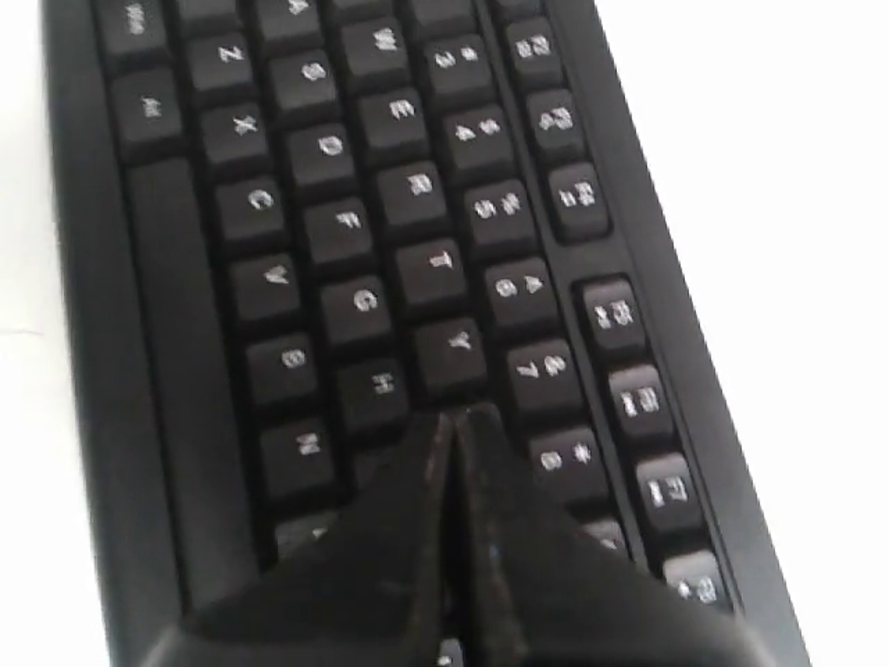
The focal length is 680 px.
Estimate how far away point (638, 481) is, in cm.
14.7
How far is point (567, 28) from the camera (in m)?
0.174
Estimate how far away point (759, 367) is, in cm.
17.4
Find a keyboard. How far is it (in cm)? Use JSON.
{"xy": [350, 216], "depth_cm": 16.2}
